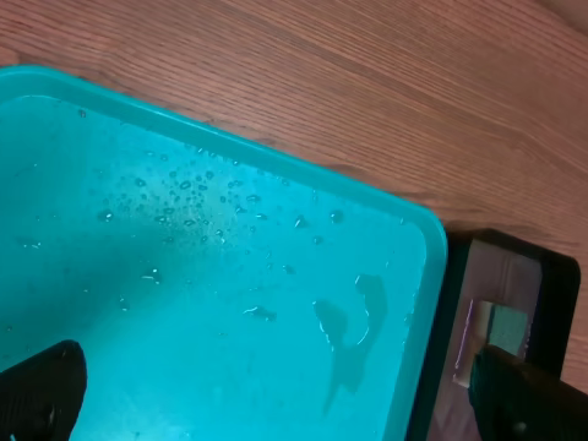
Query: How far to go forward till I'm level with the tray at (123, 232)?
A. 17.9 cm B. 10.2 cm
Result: A
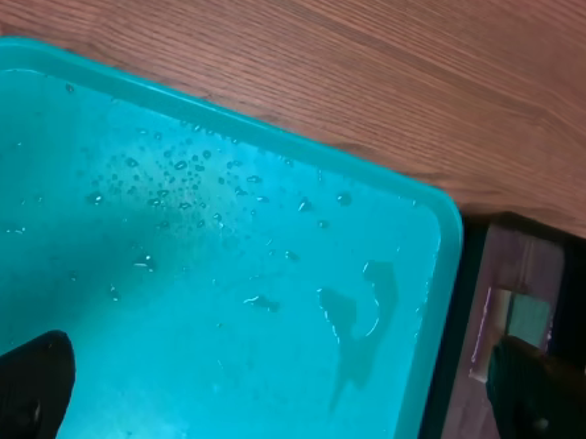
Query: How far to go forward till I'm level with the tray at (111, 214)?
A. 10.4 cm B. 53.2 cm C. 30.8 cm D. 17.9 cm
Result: D
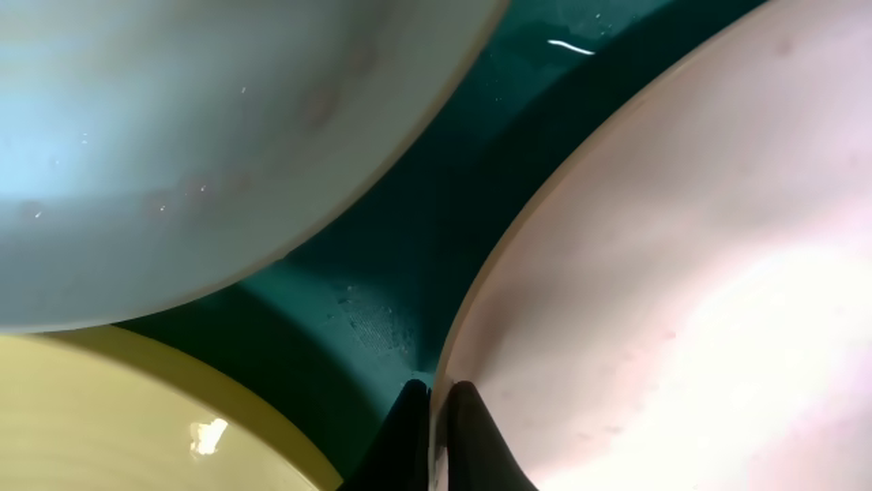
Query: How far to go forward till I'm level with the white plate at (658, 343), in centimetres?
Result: 0.8 cm
